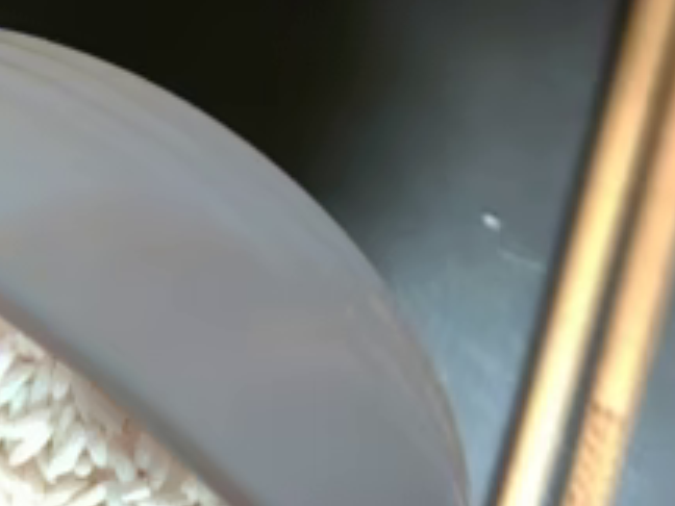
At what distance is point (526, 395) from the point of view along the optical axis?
0.176 m

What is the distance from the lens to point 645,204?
0.163 m

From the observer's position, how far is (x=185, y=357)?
0.217 feet

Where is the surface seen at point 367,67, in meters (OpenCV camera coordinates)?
(0.005, -0.029, 0.159)

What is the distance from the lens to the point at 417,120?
161mm

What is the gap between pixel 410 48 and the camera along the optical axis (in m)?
0.157

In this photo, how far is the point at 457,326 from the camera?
17.2 centimetres

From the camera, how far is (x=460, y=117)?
16.1cm

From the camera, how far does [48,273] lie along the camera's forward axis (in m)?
0.063

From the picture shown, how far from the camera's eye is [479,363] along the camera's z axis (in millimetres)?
174
